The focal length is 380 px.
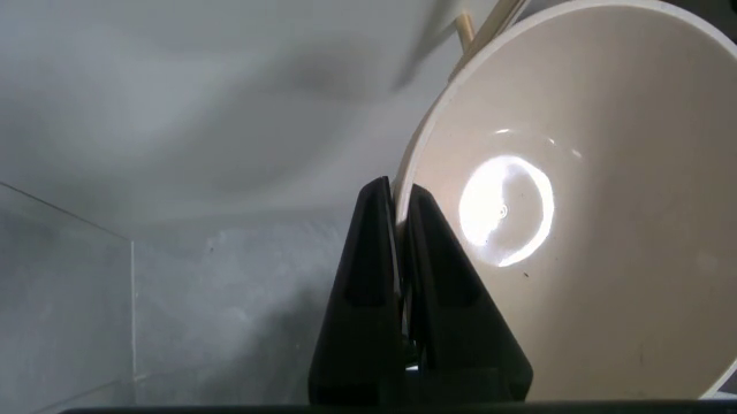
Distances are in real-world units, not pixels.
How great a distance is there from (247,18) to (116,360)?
2.079ft

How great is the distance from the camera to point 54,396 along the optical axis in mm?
429

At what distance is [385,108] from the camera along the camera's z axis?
0.285 metres

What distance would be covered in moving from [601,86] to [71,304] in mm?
605

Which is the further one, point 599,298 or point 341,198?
point 341,198

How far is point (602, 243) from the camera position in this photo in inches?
6.20

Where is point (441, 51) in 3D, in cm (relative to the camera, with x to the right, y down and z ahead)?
(4.3, -9.7, 22.6)

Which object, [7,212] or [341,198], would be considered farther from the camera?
[341,198]

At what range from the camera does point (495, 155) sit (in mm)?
158

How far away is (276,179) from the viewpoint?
41.7 cm

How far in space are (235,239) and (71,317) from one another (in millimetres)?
299

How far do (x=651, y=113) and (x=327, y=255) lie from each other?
68.6 cm

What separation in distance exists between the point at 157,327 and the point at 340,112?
0.604 m

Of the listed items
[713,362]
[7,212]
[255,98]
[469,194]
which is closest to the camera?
[713,362]

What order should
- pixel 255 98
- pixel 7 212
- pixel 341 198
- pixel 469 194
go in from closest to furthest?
pixel 469 194 < pixel 255 98 < pixel 7 212 < pixel 341 198

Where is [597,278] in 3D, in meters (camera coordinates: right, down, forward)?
(0.095, 0.028, 0.156)

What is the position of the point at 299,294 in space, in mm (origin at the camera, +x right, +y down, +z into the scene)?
(-139, 166, 747)

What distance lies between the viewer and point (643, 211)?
14.7cm

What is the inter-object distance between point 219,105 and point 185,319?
0.569 metres

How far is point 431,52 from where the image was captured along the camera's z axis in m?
0.224

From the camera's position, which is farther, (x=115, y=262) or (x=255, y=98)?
(x=115, y=262)

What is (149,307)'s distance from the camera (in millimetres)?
675

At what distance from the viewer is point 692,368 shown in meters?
0.119
